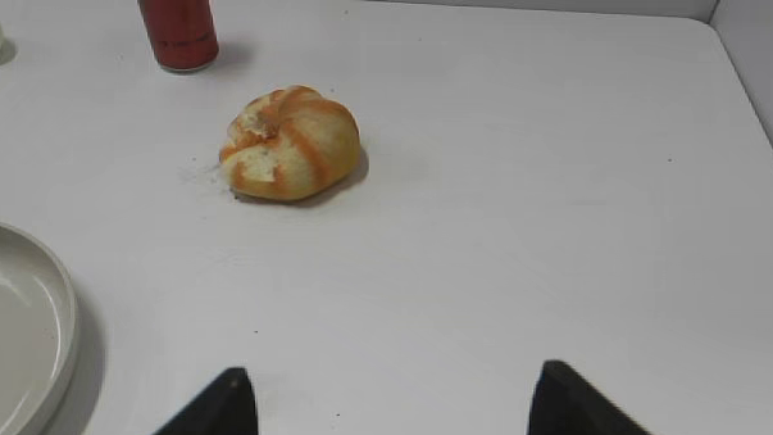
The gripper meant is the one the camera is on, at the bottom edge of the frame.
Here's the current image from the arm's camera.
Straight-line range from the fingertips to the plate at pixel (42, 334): 33.5 cm.
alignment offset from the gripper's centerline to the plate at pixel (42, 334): 20.8 cm to the left, then 11.0 cm down.
